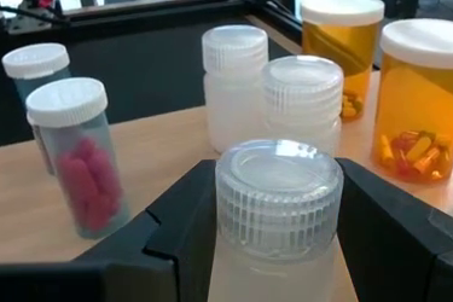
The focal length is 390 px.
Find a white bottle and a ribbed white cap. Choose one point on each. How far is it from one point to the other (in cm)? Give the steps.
White bottle: pixel (233, 42), depth ~ 18.3 cm
Ribbed white cap: pixel (279, 178), depth ~ 9.5 cm
Gap across the image ~ 5.1 cm
Depth gap = 18.3 - 9.5 = 8.8 cm
Distance = sqrt(gap across the image**2 + depth gap**2) = sqrt(5.1**2 + 8.8**2) = 10.2 cm
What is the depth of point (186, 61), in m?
0.43
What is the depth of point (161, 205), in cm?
7.7
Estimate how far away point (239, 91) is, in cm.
19.0
